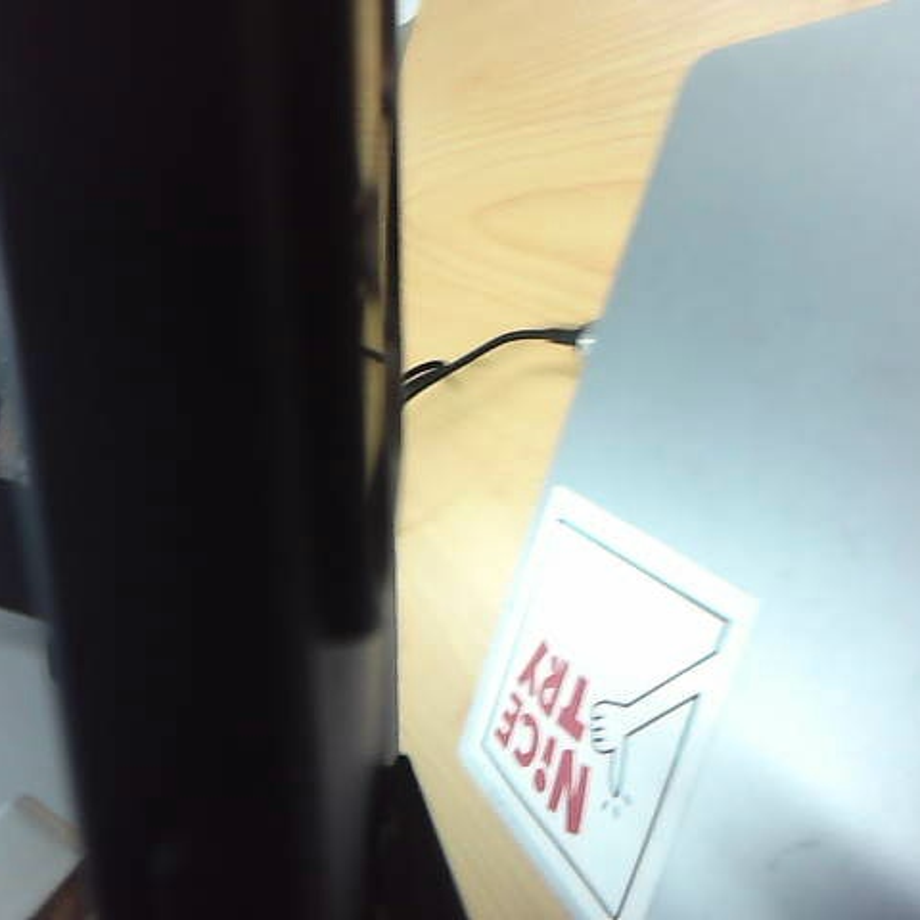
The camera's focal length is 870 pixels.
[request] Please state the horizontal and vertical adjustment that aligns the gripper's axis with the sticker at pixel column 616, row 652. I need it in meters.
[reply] It's 0.05 m to the right and 0.08 m down.
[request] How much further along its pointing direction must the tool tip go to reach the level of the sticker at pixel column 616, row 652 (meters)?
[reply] 0.10 m or so.
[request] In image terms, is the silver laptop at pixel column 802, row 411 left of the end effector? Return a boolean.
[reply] false
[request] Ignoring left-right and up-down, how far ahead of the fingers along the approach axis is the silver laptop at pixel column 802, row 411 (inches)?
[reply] I'd say 4 in.
